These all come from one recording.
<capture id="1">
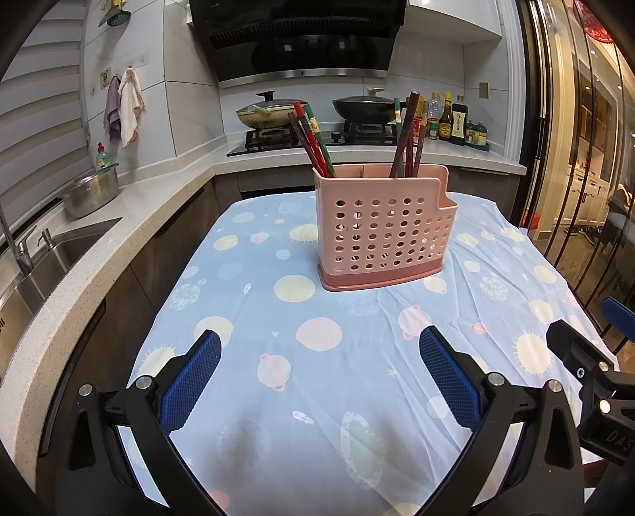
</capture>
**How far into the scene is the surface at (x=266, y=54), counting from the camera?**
86.0 cm

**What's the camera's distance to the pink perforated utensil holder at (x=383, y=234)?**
27.3 cm

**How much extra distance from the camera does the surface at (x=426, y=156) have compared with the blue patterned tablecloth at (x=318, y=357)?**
52.2 cm

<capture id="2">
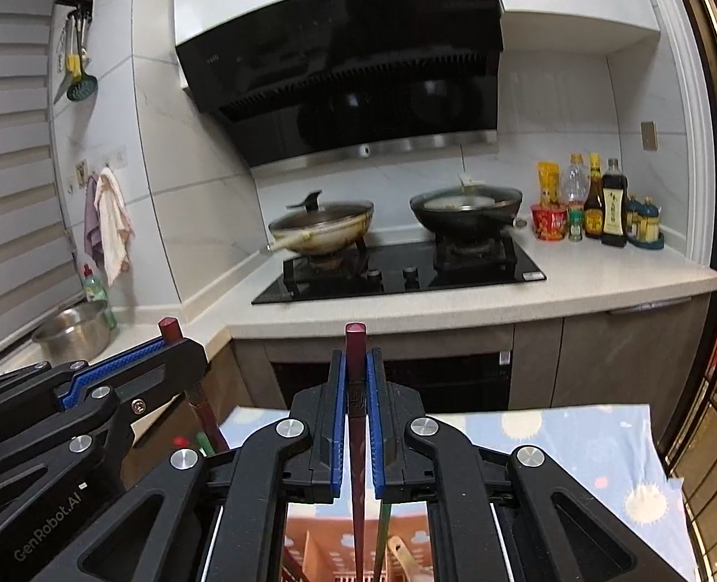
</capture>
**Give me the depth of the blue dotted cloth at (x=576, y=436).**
37.6 cm

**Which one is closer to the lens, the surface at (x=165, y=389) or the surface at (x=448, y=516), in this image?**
the surface at (x=448, y=516)

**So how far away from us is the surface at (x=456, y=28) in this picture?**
63.4 cm

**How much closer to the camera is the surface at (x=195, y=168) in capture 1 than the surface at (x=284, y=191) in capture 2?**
52.7 cm

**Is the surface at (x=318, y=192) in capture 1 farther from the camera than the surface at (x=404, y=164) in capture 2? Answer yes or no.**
no

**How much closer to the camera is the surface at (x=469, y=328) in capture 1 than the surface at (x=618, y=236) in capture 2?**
56.1 cm

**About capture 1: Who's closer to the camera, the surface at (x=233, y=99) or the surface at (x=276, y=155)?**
the surface at (x=276, y=155)

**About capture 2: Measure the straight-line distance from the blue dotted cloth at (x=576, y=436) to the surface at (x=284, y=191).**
120.1 cm

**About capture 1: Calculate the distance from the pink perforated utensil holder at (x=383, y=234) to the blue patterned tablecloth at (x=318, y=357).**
15.3 cm

